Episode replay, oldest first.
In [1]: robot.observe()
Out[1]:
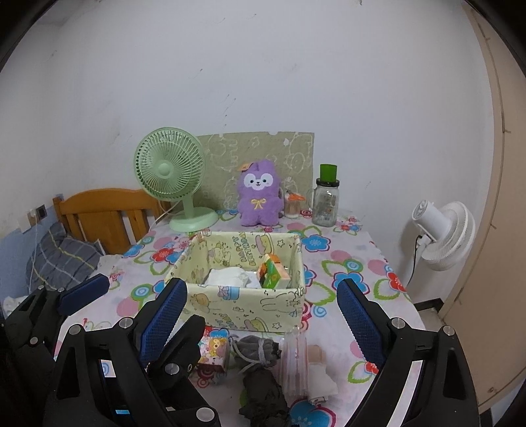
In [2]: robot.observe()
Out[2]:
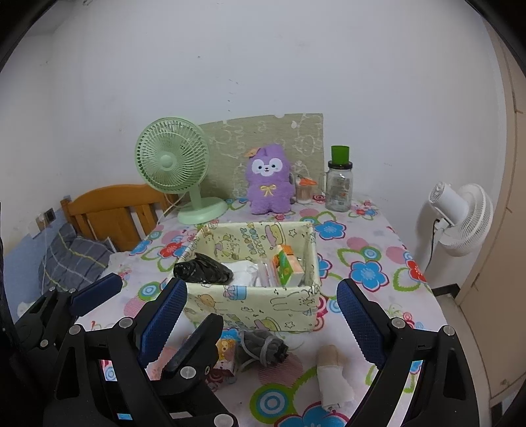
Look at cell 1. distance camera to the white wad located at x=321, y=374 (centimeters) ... 19.9
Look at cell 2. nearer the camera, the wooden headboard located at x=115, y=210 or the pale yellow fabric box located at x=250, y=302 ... pale yellow fabric box
